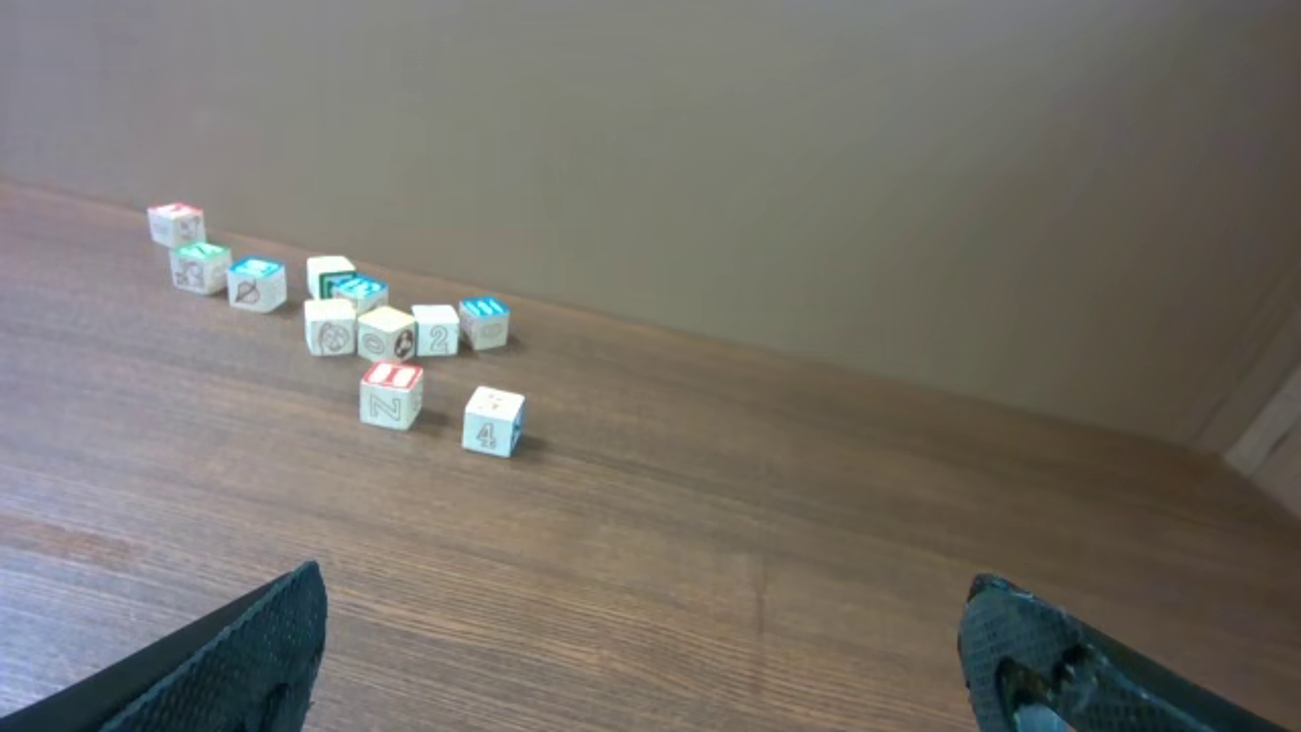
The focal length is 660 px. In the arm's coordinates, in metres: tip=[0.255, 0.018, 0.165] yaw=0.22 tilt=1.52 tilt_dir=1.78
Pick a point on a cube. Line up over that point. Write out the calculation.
Cube: pixel (494, 409)
Going straight down, the gripper lands: below the picture
Offset right in the picture ≈ -0.062 m
Offset up in the picture ≈ 0.272 m
Picture right, in the arm's axes = (cos(yaw), sin(yaw)) = (cos(0.22), sin(0.22)) = (0.976, 0.218)
Picture up, in the arm's axes = (-sin(yaw), cos(yaw)) = (-0.218, 0.976)
Move = offset right × picture right + offset up × picture up = -0.062 × (0.976, 0.218) + 0.272 × (-0.218, 0.976) = (-0.120, 0.252) m
Goal = tip + move = (0.255, 0.018) + (-0.120, 0.252) = (0.135, 0.270) m
Distance to move = √((-0.120)² + 0.252²) = 0.279 m
Lined up before moving (within 0.02 m)? 0.279 ≥ 0.02, so no
